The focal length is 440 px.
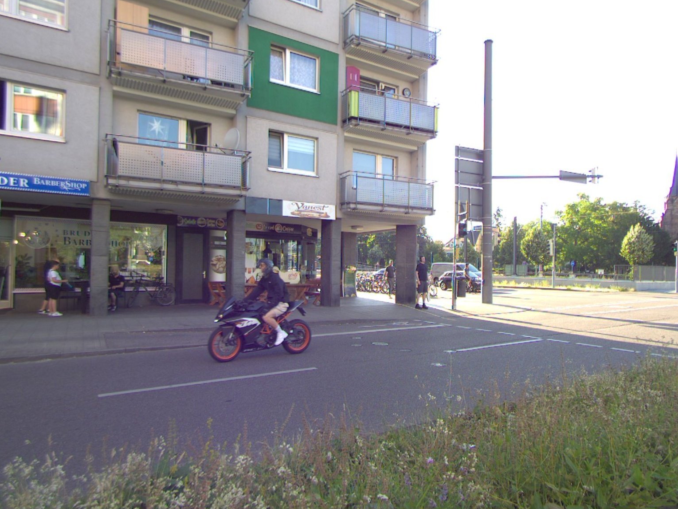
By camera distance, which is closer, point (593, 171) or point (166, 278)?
point (166, 278)

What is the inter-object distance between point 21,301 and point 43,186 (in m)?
4.20

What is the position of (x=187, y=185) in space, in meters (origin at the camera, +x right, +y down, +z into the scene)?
(-4.21, -1.84, 12.31)

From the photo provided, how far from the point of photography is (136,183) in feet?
38.7

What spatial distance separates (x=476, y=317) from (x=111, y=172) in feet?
37.3

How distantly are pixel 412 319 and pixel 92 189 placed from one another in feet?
31.2

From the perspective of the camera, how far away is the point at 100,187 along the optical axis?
39.4ft

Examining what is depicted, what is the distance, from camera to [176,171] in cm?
1213

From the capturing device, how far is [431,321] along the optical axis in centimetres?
1215

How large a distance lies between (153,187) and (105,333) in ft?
15.2

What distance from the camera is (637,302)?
1813cm

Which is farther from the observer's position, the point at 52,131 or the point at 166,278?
the point at 166,278

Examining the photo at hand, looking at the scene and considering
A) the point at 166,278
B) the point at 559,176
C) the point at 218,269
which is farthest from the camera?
the point at 559,176

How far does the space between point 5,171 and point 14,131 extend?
1053 millimetres

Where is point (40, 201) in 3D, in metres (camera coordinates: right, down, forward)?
(-9.08, -1.54, 13.54)

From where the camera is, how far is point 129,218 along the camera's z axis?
14.9 meters

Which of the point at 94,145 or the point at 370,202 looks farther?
the point at 370,202

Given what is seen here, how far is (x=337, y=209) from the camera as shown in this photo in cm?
1573

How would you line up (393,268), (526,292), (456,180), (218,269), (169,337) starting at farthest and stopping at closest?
(526,292) > (456,180) > (393,268) > (218,269) > (169,337)

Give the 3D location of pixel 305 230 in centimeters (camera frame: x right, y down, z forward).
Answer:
(-148, -101, 1936)

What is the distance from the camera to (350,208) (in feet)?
51.5

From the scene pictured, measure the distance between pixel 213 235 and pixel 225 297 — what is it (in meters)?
3.17

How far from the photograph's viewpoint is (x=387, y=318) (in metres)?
13.2
